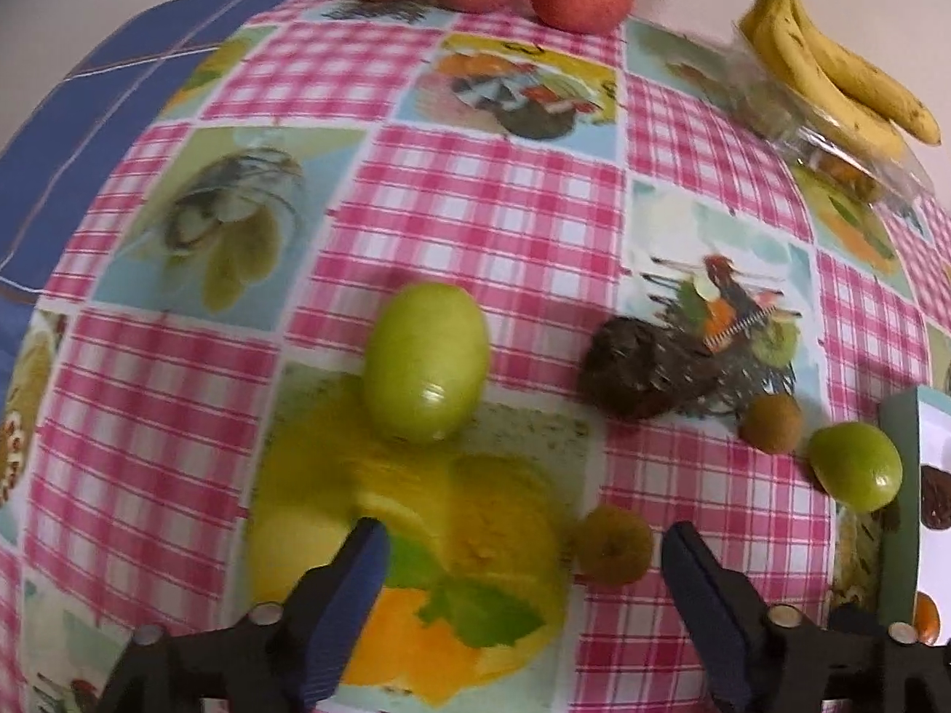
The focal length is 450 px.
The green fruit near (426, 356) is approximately 3.6 centimeters in width.
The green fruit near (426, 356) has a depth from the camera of 12.2 centimeters.
